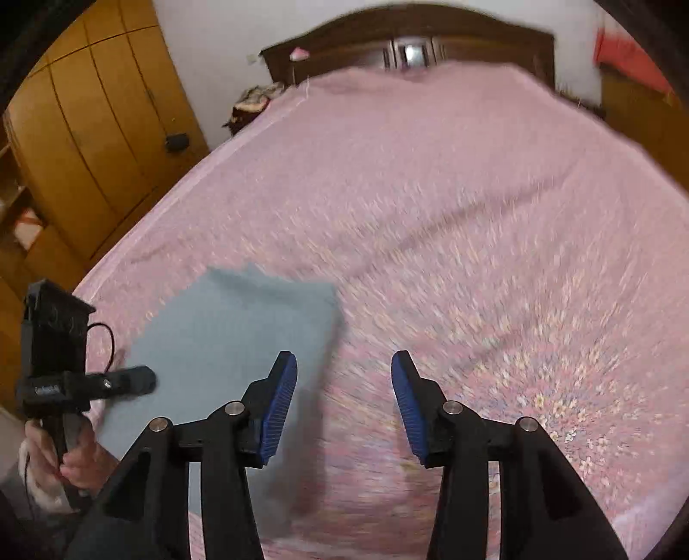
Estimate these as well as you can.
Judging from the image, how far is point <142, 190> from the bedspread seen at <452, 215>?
Somewhere around 2208 mm.

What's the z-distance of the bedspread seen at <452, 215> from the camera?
Its depth is about 266 mm.

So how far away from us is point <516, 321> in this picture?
Roughly 170 mm from the viewpoint.

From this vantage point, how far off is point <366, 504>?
It's about 119 mm away.

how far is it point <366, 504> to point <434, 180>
About 362 mm, straight-line.

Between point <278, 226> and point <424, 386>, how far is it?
The distance is about 296 mm.

